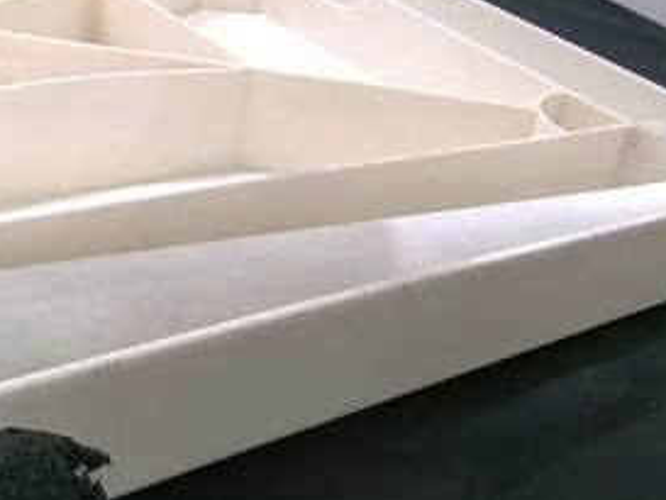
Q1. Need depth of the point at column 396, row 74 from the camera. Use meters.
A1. Its depth is about 0.404 meters.

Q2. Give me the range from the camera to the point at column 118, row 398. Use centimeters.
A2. It's roughly 15.8 centimeters from the lens.

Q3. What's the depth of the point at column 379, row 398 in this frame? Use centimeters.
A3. 21.1 centimeters or so.

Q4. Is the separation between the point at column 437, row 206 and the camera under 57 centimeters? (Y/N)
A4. Y.

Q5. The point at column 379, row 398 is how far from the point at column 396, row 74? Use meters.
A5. About 0.218 meters apart.

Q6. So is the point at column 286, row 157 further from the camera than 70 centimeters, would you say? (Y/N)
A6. N.

